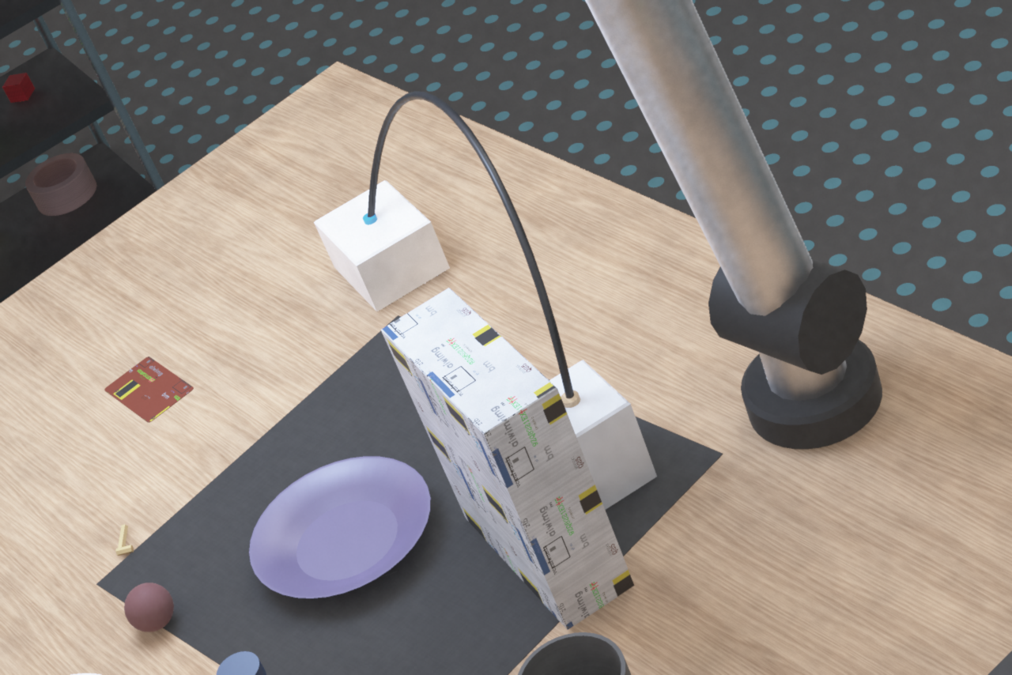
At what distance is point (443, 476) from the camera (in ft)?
5.80

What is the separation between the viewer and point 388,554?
170.8 centimetres

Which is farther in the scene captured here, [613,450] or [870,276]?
[870,276]

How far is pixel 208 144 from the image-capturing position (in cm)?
351.3

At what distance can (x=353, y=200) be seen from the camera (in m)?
2.01

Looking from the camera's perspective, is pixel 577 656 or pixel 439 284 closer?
pixel 577 656

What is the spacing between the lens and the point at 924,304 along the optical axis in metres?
2.69

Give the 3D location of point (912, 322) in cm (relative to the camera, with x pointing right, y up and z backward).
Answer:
(33.3, 1.2, -173.8)

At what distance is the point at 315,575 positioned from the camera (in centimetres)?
171.9

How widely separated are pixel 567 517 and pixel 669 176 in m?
1.57

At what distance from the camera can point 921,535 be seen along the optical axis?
1562 millimetres

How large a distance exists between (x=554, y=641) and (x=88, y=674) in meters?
0.43

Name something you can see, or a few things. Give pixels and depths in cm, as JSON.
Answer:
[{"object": "ball", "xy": [149, 607], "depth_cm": 170.8}, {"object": "card", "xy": [149, 389], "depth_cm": 198.6}]

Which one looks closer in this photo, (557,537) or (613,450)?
(557,537)

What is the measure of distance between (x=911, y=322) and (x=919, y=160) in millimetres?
1215

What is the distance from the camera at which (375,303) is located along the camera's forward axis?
6.432 feet

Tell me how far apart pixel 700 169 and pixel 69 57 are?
261.1 cm

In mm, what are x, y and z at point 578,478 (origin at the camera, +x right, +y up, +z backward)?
(52, -102, -1530)
